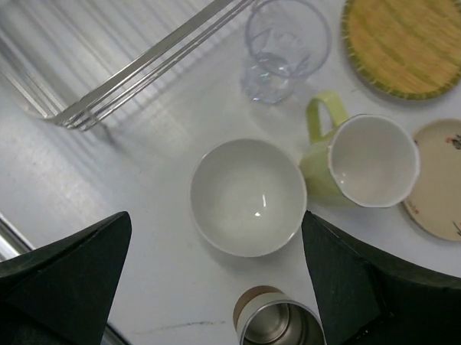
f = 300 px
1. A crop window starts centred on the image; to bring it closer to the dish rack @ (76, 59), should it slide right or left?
Left
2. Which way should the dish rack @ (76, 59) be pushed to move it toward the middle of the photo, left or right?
Right
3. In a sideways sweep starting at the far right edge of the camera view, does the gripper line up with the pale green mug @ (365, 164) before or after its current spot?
Before
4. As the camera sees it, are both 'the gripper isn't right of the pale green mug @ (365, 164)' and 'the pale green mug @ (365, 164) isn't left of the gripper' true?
Yes
